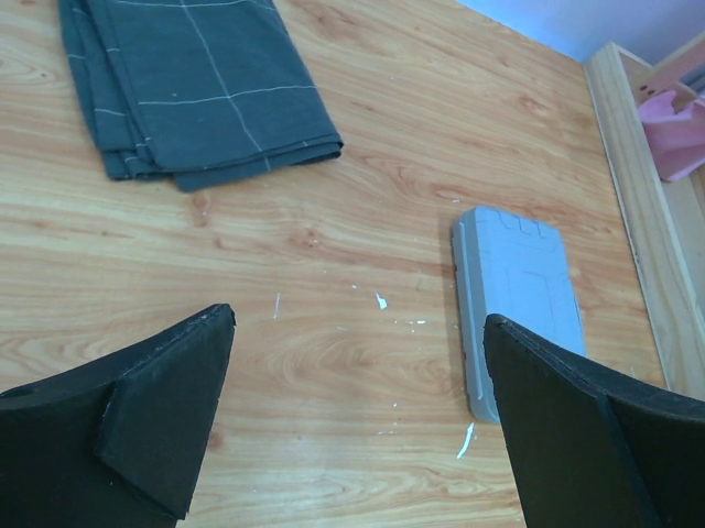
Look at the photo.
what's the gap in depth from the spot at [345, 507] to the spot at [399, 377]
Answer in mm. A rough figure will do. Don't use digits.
fifty-six millimetres
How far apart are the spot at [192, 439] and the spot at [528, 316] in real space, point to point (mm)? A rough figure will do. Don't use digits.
three hundred twenty-six millimetres
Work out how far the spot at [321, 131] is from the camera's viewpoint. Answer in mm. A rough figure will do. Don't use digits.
three hundred seventy-seven millimetres
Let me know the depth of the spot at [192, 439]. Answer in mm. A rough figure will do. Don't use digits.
one hundred sixteen millimetres
